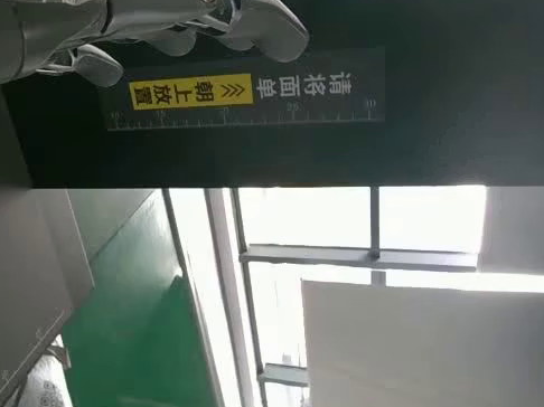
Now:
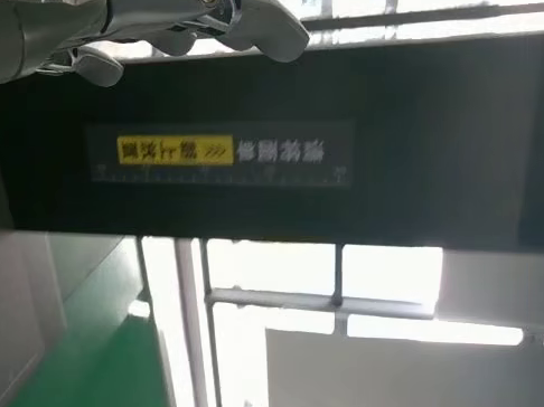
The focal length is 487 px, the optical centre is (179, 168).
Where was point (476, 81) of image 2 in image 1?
out of view
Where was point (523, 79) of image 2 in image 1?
out of view
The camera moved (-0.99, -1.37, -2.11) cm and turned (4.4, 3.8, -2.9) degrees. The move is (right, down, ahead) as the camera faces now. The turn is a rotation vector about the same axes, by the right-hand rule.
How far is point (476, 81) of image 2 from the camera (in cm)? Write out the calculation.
Same point in image 1: out of view, so can't triangulate
Depth by eye ≈ 30.6 cm
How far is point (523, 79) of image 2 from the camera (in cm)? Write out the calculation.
Same point in image 1: out of view, so can't triangulate
Depth by eye ≈ 29.8 cm
